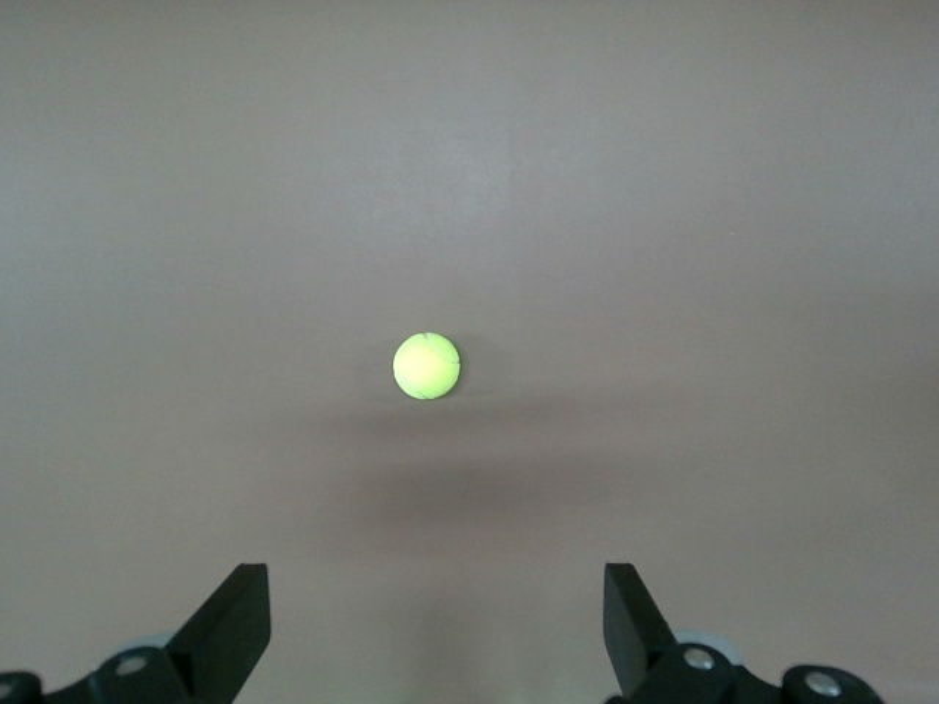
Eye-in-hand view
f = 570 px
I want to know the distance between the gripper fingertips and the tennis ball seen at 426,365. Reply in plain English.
From the end effector fingertips to the tennis ball seen at 426,365 it is 39.2 centimeters.
